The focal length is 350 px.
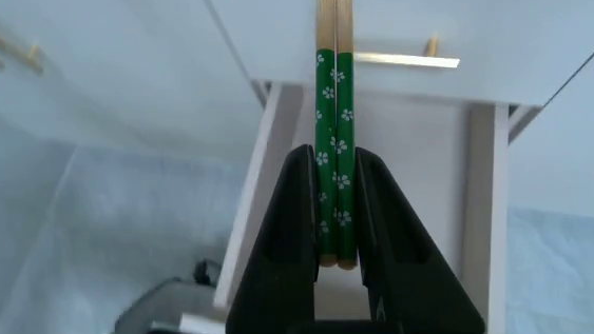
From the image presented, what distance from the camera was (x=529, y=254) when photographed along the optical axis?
33.54 inches

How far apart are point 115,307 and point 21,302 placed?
0.35 m

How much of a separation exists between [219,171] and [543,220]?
914 mm

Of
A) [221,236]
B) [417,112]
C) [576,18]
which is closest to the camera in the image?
[576,18]

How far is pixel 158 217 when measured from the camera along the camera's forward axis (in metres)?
1.08

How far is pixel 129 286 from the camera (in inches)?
40.68

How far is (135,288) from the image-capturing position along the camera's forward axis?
102.5 cm

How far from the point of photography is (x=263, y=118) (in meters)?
0.58

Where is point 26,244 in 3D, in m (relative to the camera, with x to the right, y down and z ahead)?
(-0.860, 0.249, 1.116)

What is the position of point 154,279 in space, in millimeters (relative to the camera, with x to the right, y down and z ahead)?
(-418, 332, 1022)

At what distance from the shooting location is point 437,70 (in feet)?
1.29

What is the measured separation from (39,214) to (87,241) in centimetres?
18.7

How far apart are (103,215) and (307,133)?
828 mm

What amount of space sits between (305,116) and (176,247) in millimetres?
624

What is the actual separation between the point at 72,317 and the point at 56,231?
0.29 meters

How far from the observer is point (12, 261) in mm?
1085

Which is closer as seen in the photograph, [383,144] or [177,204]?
[383,144]

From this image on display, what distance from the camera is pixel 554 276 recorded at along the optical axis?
83.4 cm

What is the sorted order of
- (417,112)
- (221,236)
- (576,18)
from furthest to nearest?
(221,236), (417,112), (576,18)

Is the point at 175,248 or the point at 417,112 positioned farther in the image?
the point at 175,248

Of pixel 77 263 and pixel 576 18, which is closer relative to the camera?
pixel 576 18

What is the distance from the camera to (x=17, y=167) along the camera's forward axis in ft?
3.43

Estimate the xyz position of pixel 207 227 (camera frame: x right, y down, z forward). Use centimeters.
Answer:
(-26.8, 18.0, 103.9)
